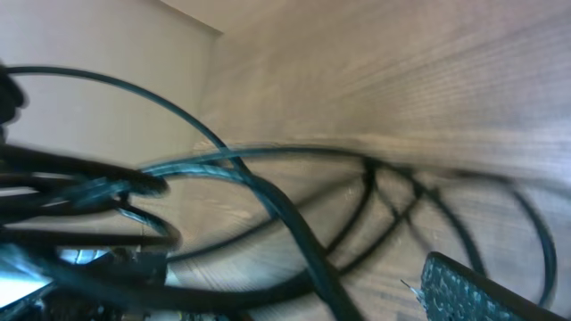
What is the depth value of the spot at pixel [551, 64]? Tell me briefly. It's about 0.258 m away.
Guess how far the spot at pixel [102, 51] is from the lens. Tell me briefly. 0.819 m or so.
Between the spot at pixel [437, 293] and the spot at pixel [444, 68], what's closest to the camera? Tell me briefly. I'd say the spot at pixel [437, 293].
